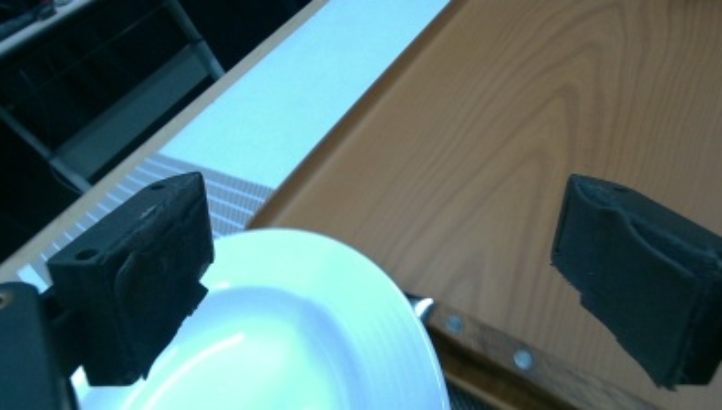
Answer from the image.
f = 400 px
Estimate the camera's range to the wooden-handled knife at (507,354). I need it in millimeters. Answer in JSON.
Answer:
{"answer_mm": 142}
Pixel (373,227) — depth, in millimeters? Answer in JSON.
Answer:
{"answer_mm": 230}
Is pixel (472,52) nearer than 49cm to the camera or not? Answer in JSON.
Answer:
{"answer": true}
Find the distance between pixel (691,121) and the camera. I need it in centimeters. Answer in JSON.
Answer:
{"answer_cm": 20.2}
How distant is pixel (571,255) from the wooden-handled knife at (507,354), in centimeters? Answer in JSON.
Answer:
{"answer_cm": 6.7}
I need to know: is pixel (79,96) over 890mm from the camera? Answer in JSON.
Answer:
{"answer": true}
